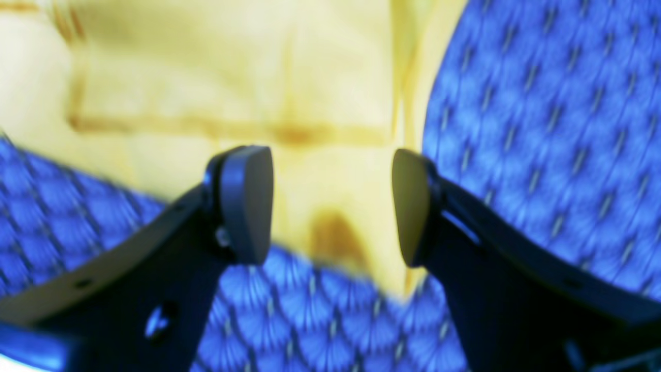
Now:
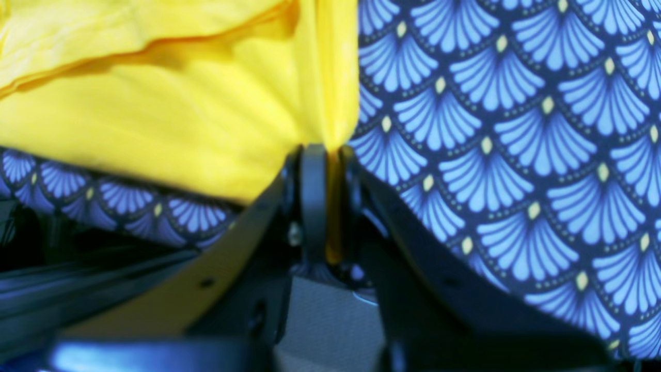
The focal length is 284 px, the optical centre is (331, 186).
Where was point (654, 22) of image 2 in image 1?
out of view
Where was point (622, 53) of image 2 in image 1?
out of view
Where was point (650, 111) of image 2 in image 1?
out of view
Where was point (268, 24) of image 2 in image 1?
out of view
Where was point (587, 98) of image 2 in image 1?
out of view
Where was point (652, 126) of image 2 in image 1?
out of view
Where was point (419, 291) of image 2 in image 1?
on the gripper
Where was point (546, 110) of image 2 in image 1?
out of view
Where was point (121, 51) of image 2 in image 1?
out of view
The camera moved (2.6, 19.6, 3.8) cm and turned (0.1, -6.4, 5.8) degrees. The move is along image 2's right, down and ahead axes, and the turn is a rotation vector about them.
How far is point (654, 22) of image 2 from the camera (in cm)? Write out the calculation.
Match in image 1: out of view, so can't triangulate
Estimated depth: about 9.9 cm
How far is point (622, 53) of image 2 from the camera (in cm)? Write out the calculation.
Match in image 1: out of view, so can't triangulate
Estimated depth: about 10.0 cm
